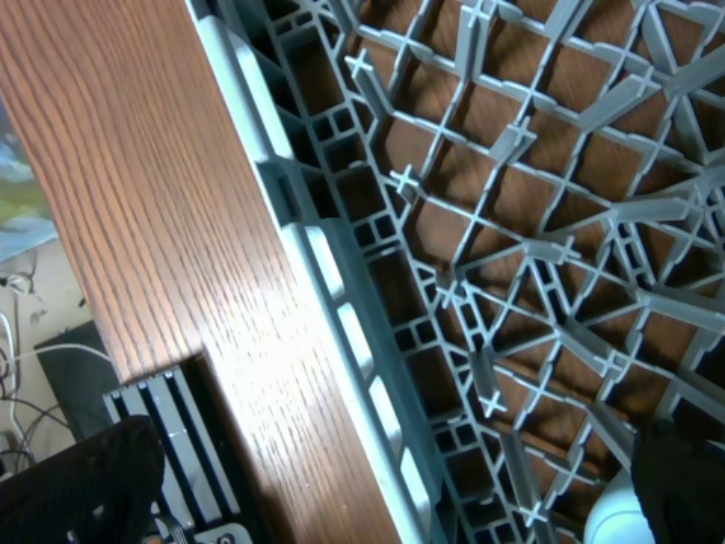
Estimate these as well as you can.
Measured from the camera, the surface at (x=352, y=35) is 29.1 centimetres away.
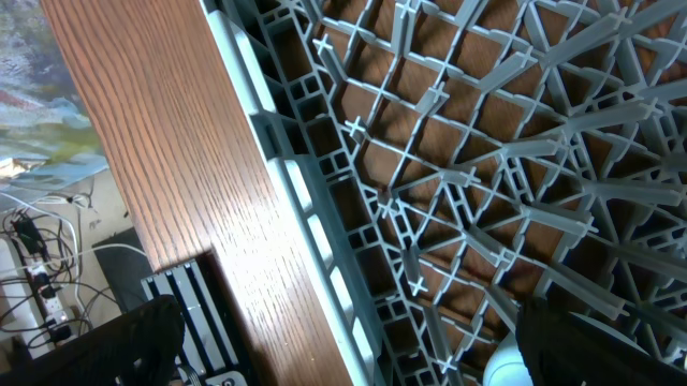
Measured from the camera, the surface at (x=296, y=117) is 29.3 centimetres away.
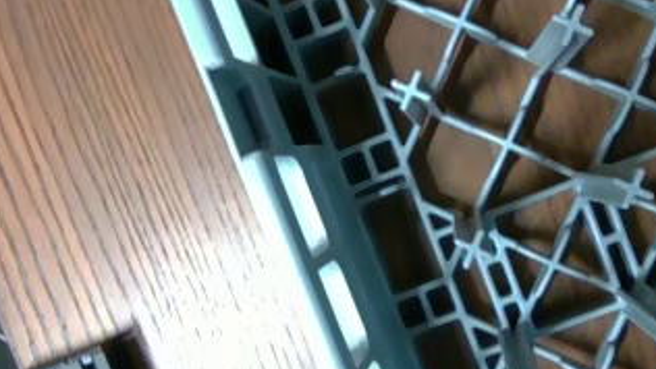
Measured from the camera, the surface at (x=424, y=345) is 30.0 centimetres away.
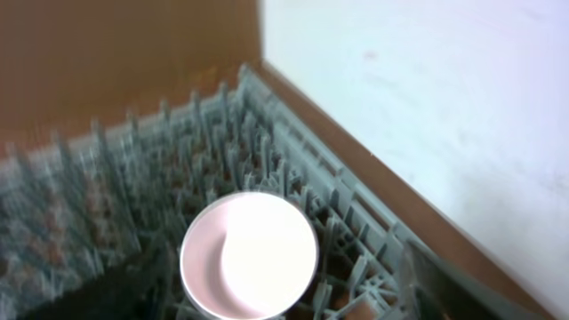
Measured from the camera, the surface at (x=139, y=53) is 60.0 centimetres away.
